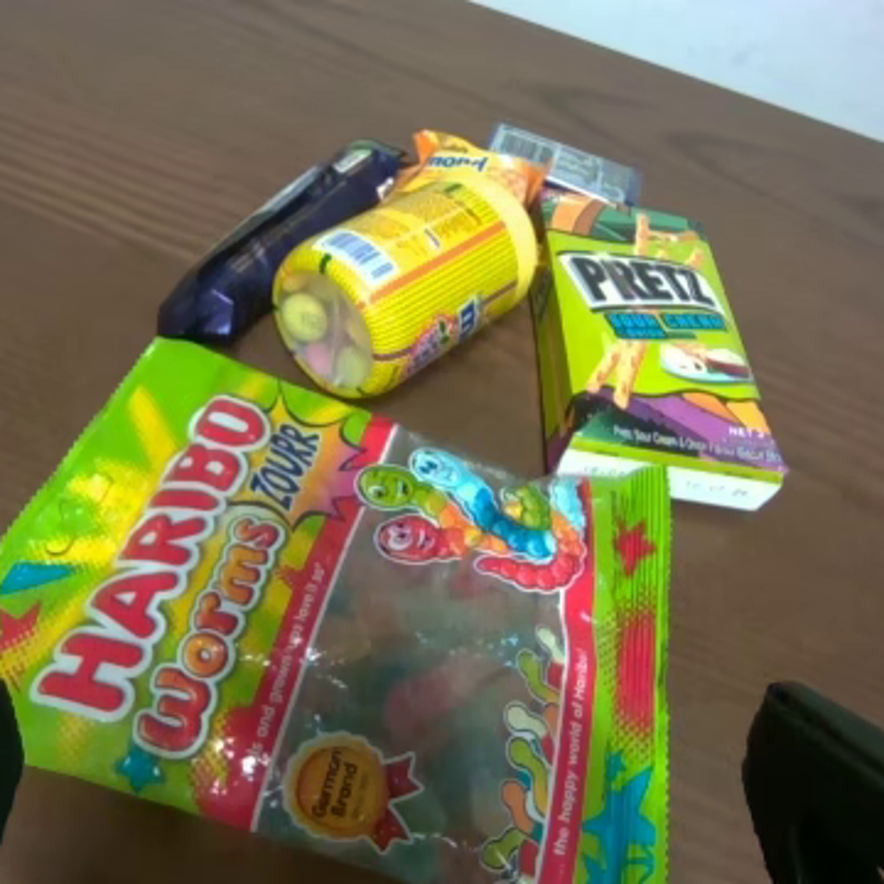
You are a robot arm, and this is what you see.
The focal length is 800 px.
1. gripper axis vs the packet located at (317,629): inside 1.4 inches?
no
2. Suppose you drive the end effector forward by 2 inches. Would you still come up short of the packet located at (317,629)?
yes
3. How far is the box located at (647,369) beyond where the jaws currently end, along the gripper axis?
approximately 7.7 inches
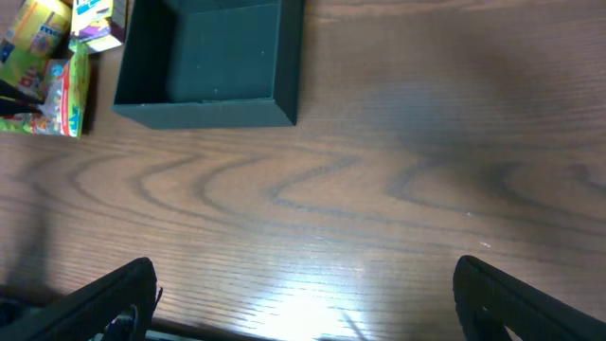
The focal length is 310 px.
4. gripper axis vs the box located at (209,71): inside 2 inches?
no
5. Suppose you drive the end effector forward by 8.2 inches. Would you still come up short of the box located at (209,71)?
yes
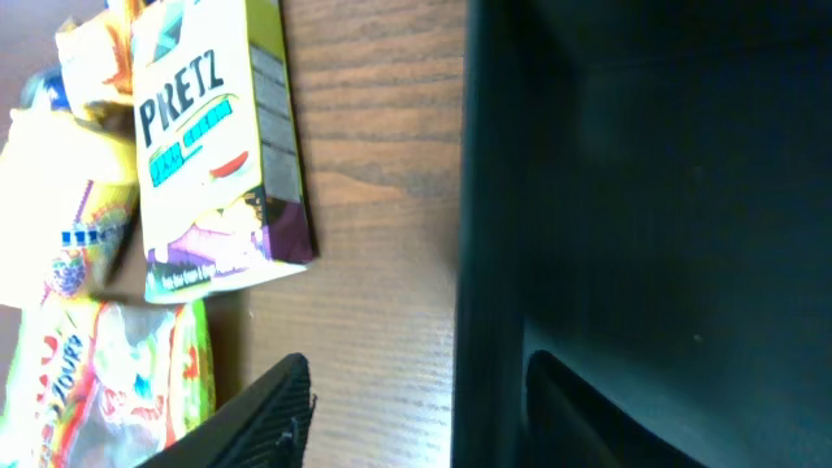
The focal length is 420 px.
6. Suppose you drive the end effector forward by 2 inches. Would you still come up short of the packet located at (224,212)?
yes
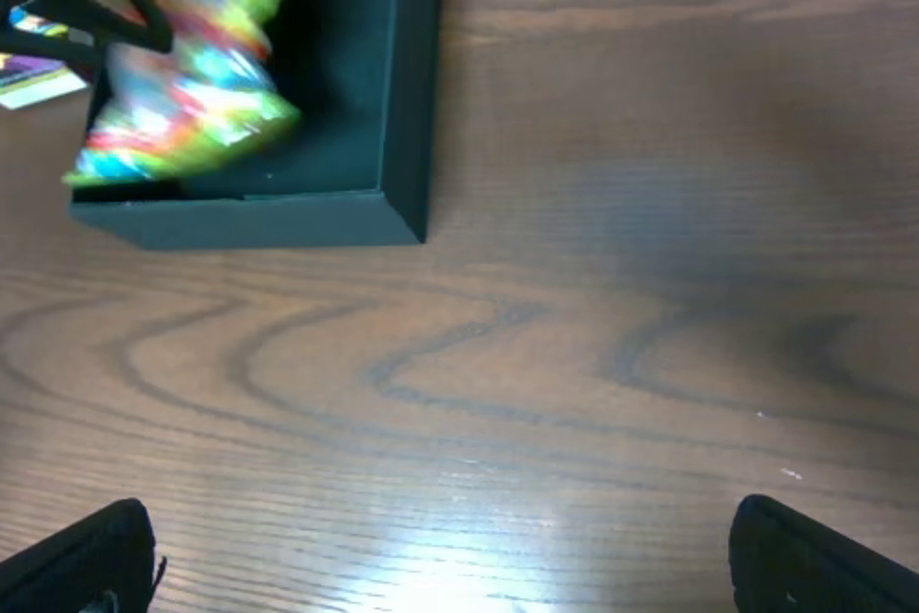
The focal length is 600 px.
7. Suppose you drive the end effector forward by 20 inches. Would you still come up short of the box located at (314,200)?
no
